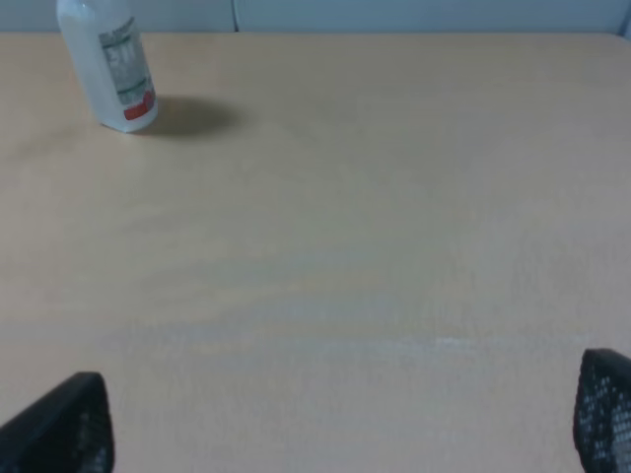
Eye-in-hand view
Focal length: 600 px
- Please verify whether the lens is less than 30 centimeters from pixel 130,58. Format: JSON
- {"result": false}
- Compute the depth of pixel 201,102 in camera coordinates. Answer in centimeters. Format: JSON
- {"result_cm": 56}
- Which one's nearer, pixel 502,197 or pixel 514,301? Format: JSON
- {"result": "pixel 514,301"}
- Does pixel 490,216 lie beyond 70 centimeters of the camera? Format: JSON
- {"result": false}
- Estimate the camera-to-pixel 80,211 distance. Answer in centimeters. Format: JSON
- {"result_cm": 47}
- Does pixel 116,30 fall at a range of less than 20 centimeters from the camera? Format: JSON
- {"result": false}
